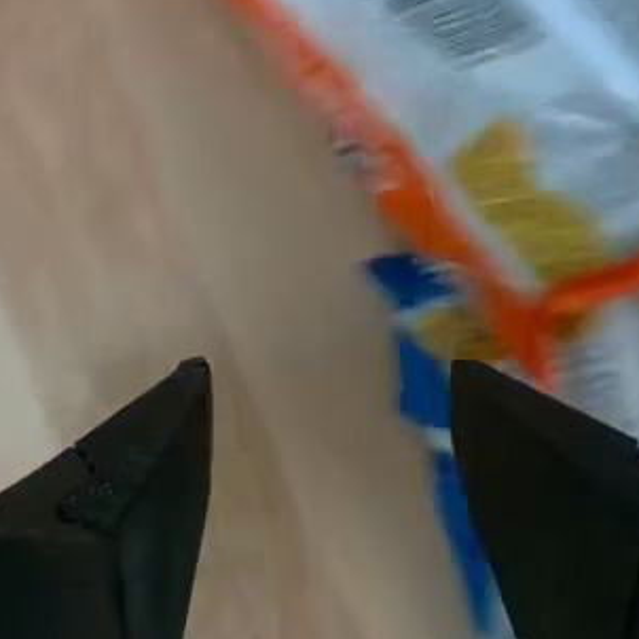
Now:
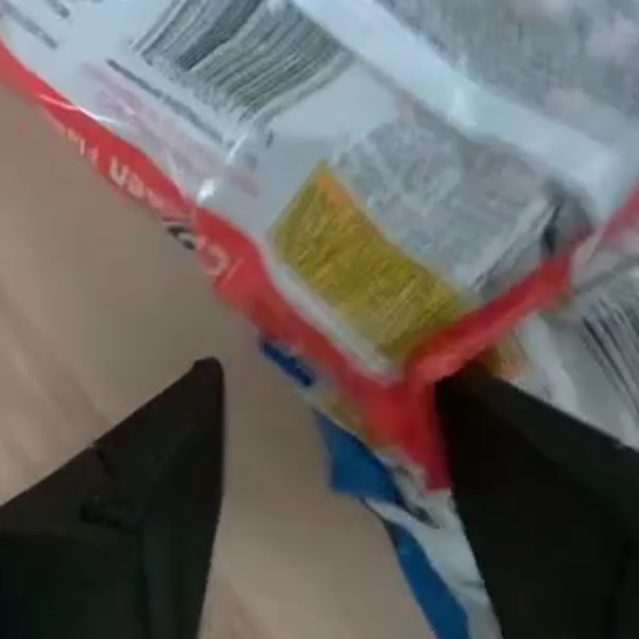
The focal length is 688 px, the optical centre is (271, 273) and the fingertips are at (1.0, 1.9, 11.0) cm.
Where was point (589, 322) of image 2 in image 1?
out of view
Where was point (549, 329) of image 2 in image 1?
[636, 301]
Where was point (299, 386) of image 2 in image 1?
[397, 307]
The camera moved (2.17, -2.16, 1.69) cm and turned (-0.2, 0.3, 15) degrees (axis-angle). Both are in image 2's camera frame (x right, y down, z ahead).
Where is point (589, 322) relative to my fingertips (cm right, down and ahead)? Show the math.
Match in image 1: out of view, so can't triangulate
Depth by eye ≈ 11.0 cm
Right of the camera = (x - centre x) * depth / focal length = (589 - 271) * 11.0 / 688 = 5.1 cm
Down from the camera = (y - centre y) * depth / focal length = (322 - 273) * 11.0 / 688 = 0.8 cm
From the fingertips = (right, down, depth) - fingertips = (5.1, 0.8, 11.0) - (1.0, 1.9, 11.0) = (4.1, -1.1, 0.0) cm
Between the fingers? maybe
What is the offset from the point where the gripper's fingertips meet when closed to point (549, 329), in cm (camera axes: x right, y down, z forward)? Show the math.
Match in image 1: (636, 301)
Lens distortion: small
With the camera's turn undone = (636, 301) rotated by (0.2, -0.3, -15) degrees = (626, 204)
Shift in y = 204 - 329 = -125 px
Pixels from centre = 204 - 273 = -69 px
Depth = (focal length * move down - pixels from centre * move ahead) / shift = (688 * (-2.16) - (-69) * 1.69) / (-125) = (-1486.08 - (-116.61)) / (-125) = -1369.47 / (-125) = 11.0 cm
Right of the camera = (x - centre x) * depth / focal length = (549 - 271) * 11.0 / 688 = 4.4 cm
Down from the camera = (y - centre y) * depth / focal length = (329 - 273) * 11.0 / 688 = 0.9 cm
From the fingertips = (right, down, depth) - fingertips = (4.4, 0.9, 11.0) - (1.0, 1.9, 11.0) = (3.4, -1.0, 0.0) cm
Between the fingers? maybe
